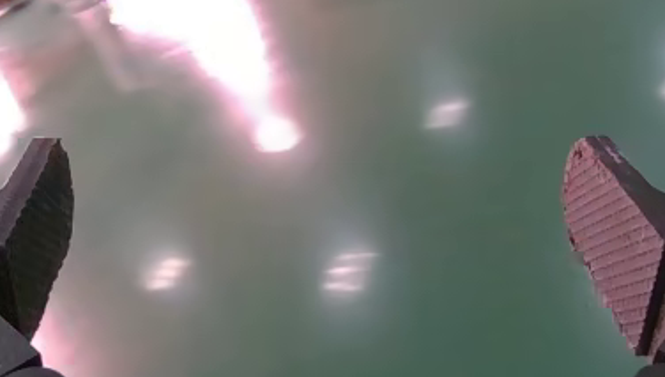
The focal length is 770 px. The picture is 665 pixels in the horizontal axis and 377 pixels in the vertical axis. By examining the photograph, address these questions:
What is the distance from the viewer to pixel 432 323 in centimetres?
163.4

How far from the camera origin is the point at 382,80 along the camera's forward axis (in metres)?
2.58

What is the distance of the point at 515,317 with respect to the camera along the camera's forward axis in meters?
1.56

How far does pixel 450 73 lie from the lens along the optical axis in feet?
7.99

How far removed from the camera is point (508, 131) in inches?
80.84

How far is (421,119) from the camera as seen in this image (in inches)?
89.88

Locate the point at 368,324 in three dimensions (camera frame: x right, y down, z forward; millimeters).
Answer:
(73, 289, 1701)

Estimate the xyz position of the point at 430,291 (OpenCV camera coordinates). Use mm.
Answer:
(206, 217, 1715)

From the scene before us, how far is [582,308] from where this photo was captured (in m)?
1.51

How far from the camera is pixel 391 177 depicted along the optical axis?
2108 mm

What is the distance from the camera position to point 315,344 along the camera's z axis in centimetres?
171.9

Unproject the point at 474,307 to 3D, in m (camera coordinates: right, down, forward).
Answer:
(0.284, 0.237, 1.625)

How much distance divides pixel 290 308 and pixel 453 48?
1.14 m
